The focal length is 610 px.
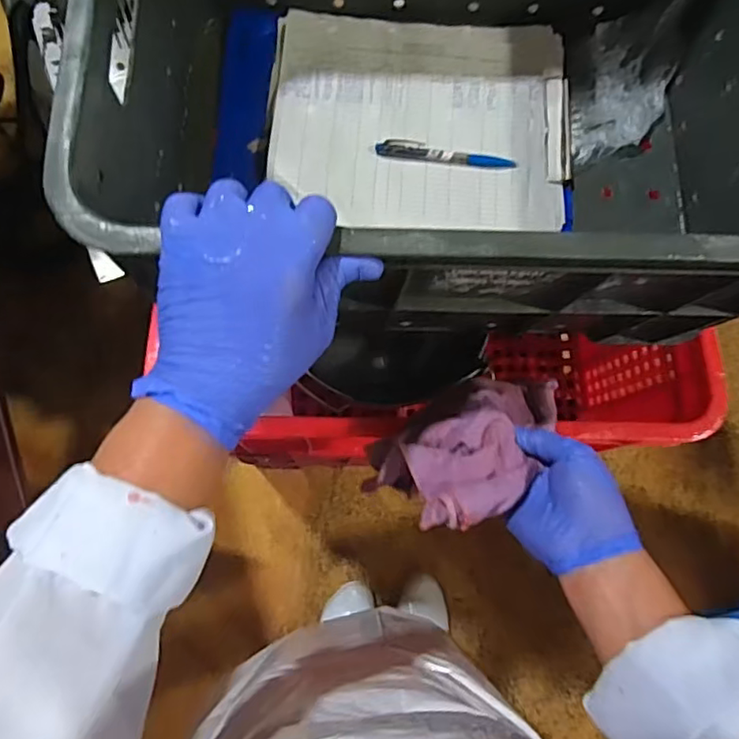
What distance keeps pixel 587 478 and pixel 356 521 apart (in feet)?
2.746

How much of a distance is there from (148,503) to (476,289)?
0.256 meters

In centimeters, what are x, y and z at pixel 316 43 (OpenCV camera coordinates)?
(-5.5, -32.9, 57.2)

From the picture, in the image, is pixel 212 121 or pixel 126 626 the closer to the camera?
pixel 126 626

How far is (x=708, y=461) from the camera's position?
47.04 inches

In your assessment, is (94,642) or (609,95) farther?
(609,95)

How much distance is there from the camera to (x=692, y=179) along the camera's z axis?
58.0 centimetres

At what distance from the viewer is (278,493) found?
1.199 m

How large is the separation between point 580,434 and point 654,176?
10.53 inches

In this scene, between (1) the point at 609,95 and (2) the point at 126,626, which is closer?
(2) the point at 126,626

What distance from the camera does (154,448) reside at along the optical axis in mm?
275

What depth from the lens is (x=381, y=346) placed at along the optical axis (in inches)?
29.91

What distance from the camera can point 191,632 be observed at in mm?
1139

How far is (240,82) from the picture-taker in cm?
56.5

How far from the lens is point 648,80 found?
0.588 meters

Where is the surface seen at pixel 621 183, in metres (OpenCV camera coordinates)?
(0.245, -0.187, 0.595)

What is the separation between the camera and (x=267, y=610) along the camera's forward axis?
3.868 ft

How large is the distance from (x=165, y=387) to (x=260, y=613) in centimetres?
100.5

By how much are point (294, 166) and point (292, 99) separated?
75mm

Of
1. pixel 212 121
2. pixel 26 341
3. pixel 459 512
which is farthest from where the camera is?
pixel 26 341

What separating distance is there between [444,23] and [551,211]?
228 millimetres

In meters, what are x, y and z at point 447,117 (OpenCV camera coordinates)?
(0.073, -0.249, 0.573)

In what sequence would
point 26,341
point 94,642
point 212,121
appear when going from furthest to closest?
point 26,341, point 212,121, point 94,642
